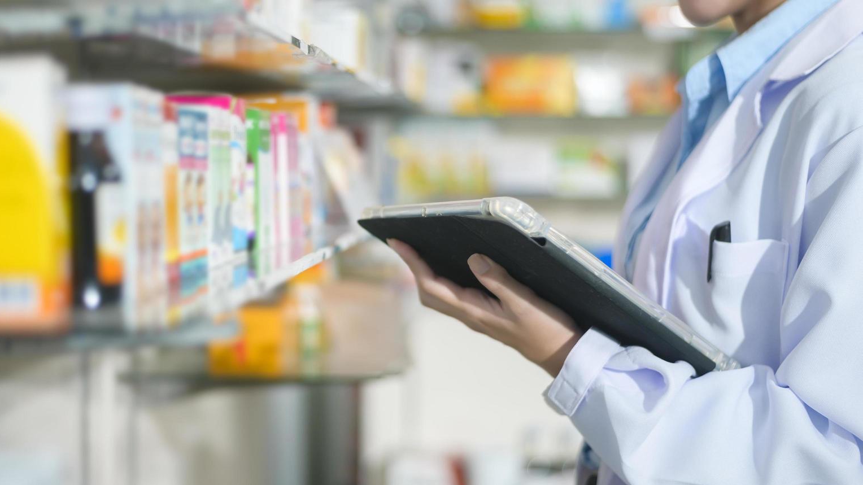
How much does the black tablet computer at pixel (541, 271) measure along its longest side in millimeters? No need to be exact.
245 millimeters
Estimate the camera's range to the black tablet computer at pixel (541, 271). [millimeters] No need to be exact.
869 millimeters
